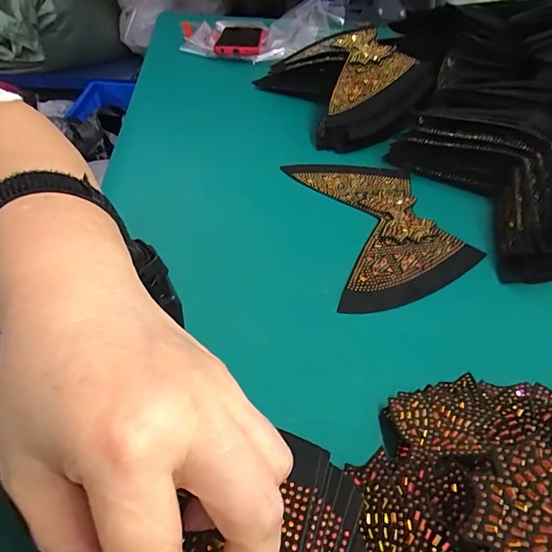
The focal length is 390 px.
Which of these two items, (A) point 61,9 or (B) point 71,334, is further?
(A) point 61,9

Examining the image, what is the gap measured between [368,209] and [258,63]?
40.2 cm

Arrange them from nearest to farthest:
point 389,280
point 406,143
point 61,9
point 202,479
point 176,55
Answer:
point 202,479 < point 389,280 < point 406,143 < point 176,55 < point 61,9

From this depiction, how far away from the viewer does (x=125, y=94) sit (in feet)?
6.368

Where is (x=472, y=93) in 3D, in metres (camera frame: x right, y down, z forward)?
(0.218, -0.203, 0.438)

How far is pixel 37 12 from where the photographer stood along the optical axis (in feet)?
5.588

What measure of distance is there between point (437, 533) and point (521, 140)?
0.377m

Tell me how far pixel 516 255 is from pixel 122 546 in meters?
0.351

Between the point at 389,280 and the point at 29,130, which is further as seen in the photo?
the point at 389,280

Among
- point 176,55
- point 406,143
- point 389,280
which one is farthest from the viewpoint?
point 176,55

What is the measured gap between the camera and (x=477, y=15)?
51.5 centimetres

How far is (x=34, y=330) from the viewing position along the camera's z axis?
132 mm

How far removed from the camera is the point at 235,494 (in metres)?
0.112

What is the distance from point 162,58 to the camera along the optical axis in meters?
0.709

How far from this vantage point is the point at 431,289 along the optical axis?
0.338 metres

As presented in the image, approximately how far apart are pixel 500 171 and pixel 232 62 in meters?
0.475

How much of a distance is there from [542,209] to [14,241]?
37.7 cm

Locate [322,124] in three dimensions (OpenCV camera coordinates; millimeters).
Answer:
(58, -190, 495)

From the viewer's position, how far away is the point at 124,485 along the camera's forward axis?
0.105m

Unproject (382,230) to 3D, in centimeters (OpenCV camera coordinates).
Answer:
(10.3, -4.4, 38.2)

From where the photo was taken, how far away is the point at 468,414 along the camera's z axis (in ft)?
0.744

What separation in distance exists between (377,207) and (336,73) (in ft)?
0.781

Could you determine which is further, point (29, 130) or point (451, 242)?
point (451, 242)
